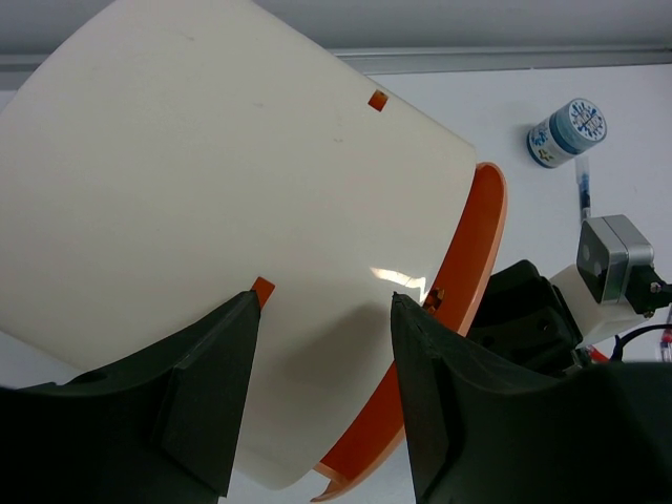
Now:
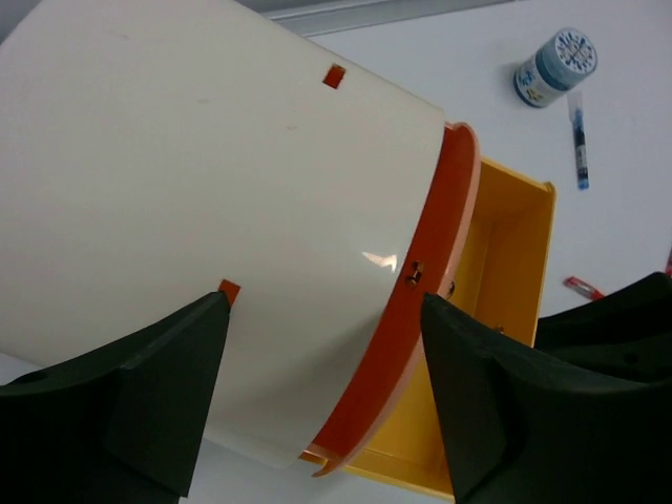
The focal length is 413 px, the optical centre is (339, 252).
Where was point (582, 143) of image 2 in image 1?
[587, 205]
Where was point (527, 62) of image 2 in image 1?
[541, 125]
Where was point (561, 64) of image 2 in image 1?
[573, 129]
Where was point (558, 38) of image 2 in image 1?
[571, 106]
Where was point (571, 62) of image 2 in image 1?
[583, 129]
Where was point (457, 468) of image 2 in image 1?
on the gripper
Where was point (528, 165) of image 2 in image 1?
[536, 220]
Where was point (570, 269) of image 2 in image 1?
hidden
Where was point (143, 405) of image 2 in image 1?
on the gripper
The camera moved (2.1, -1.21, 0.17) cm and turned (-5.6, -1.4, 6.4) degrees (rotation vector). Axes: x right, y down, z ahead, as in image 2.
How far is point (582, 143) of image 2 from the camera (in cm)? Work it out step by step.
Same point in image 1: (587, 205)
Lens distortion: small
Corrected for the turn = (587, 205) rotated by (5.6, 1.4, -6.4) degrees = (597, 133)
Shift in x = 597 − 582 = 15 px
Pixels from centre = 597 − 339 = 258 px
Depth = (focal length × move right − pixels from centre × move ahead) ÷ shift = (413 × 2.1 − 258 × 0.17) ÷ 15 = (867.3 − 43.86) ÷ 15 = 823.44 ÷ 15 = 54.9 cm
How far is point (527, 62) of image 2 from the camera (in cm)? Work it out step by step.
Same point in image 1: (541, 125)
Lens distortion: small
Corrected for the turn = (541, 125) rotated by (5.6, 1.4, -6.4) degrees = (543, 54)
Shift in x = 543 − 527 = 16 px
Pixels from centre = 543 − 339 = 204 px
Depth = (focal length × move right − pixels from centre × move ahead) ÷ shift = (413 × 2.1 − 204 × 0.17) ÷ 16 = (867.3 − 34.68) ÷ 16 = 832.62 ÷ 16 = 52.0 cm
